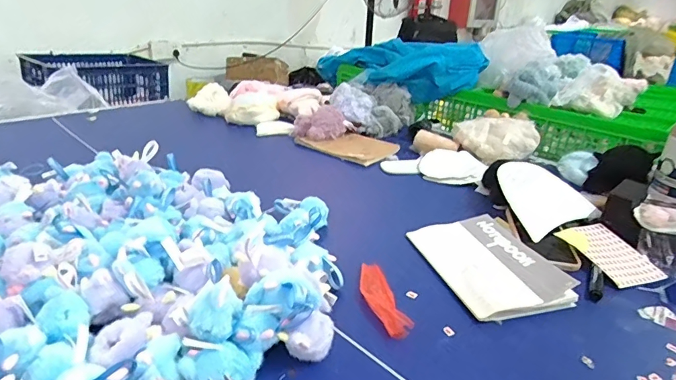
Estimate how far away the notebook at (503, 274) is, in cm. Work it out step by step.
Edges: (406, 234), (575, 305)
Actual span ≈ 25.6 cm
Span in the image = √((575 - 406)² + (305 - 234)²) = 183 px
Focal length ≈ 440 px
Depth = focal length · actual span / span in the image = 440 · 25.6 / 183 = 61.6 cm
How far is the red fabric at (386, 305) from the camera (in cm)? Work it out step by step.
Edges: (361, 264), (405, 336)
Actual span ≈ 10.5 cm
Span in the image = √((405 - 361)² + (336 - 264)²) = 84 px
Depth = focal length · actual span / span in the image = 440 · 10.5 / 84 = 55.0 cm
